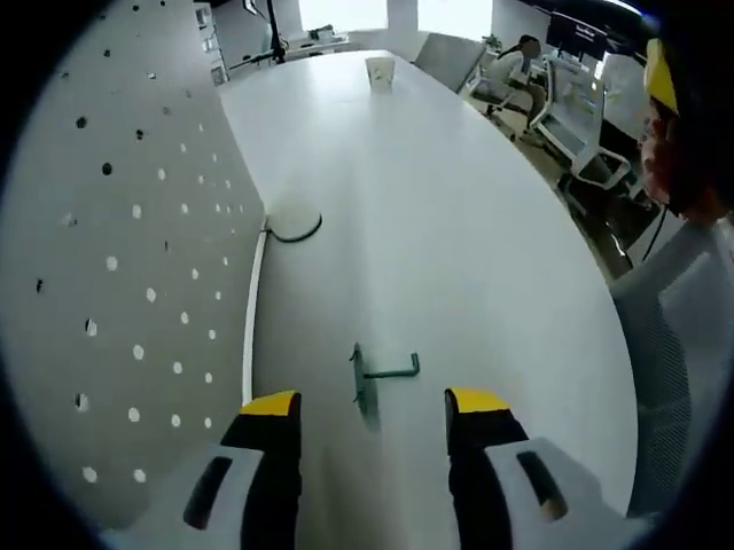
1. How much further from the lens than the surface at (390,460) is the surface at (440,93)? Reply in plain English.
About 309mm.
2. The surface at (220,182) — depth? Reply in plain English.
Depth: 135mm.
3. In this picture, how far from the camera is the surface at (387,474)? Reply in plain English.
Looks like 117mm.
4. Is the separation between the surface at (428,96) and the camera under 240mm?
Nope.
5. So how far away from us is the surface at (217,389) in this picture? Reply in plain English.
About 110mm from the camera.
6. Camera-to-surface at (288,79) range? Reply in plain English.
That's 616mm.
